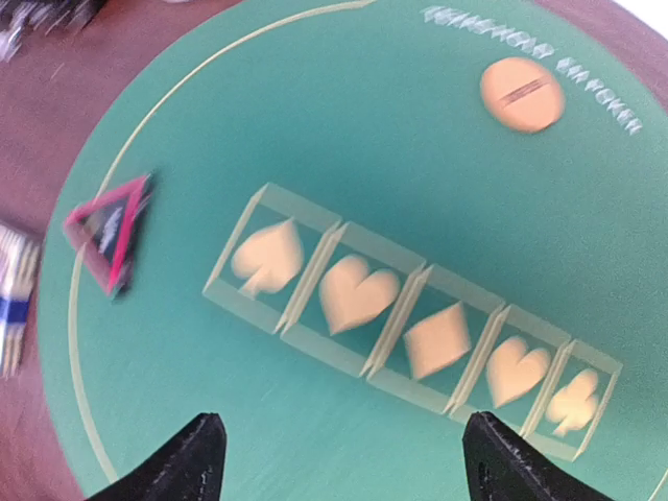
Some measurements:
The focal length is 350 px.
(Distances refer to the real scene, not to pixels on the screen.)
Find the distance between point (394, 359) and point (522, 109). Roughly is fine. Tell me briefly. Point (394, 359) and point (522, 109) are 16cm apart.
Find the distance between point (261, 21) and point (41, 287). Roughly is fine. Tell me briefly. Point (261, 21) and point (41, 287) are 22cm apart.
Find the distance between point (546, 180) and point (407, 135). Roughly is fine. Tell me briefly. Point (546, 180) and point (407, 135) are 8cm apart.
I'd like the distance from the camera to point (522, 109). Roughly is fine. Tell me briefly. In camera coordinates, point (522, 109) has a depth of 18cm.
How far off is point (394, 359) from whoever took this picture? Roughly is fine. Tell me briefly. The z-distance from the camera to point (394, 359) is 16cm.
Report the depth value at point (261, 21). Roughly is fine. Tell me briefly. Measured from the camera, point (261, 21) is 19cm away.
